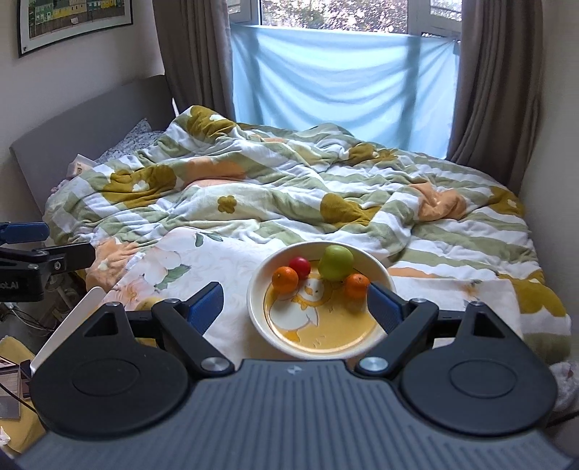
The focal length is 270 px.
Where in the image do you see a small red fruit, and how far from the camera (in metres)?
(301, 268), 0.378 metres

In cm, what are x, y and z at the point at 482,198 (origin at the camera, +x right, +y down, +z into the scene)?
(71.1, -8.7, 82.5)

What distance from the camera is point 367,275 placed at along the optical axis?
0.38 meters

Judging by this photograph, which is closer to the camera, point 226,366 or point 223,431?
point 223,431

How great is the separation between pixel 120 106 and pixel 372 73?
1.35m

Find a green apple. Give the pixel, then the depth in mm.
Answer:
[337,263], 361 mm

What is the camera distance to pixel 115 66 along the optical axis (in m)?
1.08

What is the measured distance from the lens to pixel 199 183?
0.92 m

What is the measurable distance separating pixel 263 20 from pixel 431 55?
3.113 feet

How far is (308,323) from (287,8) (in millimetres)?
1557

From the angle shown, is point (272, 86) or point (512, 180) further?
point (272, 86)

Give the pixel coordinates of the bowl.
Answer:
(389, 280)

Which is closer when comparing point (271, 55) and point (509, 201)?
point (509, 201)

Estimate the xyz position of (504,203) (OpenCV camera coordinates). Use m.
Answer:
(0.828, -0.073, 0.813)

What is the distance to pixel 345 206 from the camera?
2.529ft

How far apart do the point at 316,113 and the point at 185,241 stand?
1242mm

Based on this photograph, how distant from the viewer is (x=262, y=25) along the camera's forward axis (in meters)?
1.26

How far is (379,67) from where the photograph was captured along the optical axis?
1.19m

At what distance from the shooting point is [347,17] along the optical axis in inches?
43.28

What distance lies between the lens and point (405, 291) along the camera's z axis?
0.37m
